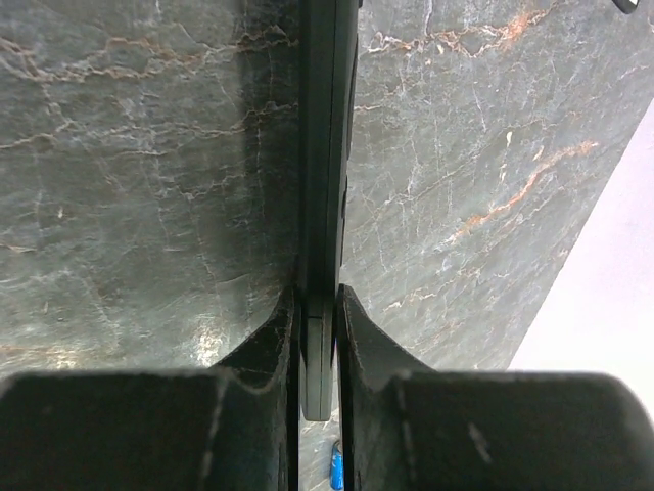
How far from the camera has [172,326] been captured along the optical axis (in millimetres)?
128

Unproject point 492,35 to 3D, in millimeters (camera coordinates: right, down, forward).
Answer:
(69, -87, 164)

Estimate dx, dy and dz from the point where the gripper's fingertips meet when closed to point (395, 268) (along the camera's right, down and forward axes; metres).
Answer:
(0.037, -0.007, 0.050)

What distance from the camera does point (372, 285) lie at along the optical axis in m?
0.19

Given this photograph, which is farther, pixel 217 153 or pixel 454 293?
pixel 454 293

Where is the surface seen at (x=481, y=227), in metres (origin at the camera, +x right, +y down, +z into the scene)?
(0.095, -0.011, 0.242)

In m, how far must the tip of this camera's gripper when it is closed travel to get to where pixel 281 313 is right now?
0.04

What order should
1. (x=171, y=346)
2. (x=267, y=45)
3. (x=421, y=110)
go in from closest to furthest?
1. (x=267, y=45)
2. (x=171, y=346)
3. (x=421, y=110)

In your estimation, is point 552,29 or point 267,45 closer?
point 267,45

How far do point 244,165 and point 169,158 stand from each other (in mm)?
23

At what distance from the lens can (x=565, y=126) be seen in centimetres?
25.3

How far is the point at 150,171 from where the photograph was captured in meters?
0.10

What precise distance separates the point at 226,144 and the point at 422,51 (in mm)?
82

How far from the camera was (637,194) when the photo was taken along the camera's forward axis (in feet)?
1.25

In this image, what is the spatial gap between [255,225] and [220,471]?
0.10 m

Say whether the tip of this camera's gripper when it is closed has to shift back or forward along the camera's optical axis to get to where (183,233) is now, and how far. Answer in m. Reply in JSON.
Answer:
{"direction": "back", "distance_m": 0.034}

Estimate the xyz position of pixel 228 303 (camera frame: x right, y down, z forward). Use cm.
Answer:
(-3.4, 2.0, 13.9)

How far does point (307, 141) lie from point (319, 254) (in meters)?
0.03

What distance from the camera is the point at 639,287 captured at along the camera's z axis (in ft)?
1.27

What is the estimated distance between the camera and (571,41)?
8.21 inches

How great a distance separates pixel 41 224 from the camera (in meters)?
0.09

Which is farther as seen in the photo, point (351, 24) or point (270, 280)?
point (270, 280)

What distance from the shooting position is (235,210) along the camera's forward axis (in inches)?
4.85

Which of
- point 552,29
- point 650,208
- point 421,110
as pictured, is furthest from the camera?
point 650,208

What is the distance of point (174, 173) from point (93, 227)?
0.02 metres

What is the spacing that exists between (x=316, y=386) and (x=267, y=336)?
0.154 feet

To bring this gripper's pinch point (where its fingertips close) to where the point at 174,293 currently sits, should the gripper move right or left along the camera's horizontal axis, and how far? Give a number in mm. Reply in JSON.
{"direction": "left", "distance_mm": 44}
